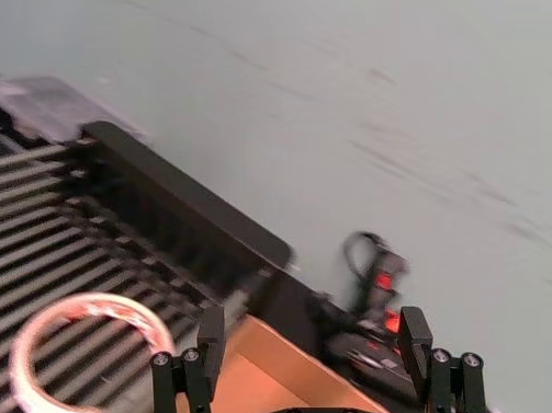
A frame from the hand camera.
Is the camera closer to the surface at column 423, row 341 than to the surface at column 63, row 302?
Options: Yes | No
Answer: Yes
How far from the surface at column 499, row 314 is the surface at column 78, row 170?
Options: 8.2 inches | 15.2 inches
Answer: 15.2 inches
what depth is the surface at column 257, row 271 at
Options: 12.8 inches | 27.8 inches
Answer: 12.8 inches
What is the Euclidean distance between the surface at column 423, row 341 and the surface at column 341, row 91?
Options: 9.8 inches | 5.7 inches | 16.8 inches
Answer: 9.8 inches
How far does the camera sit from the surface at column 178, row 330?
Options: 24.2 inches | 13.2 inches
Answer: 13.2 inches
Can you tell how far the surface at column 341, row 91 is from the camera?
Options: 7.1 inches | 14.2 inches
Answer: 14.2 inches
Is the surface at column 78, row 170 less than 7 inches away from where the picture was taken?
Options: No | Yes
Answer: No
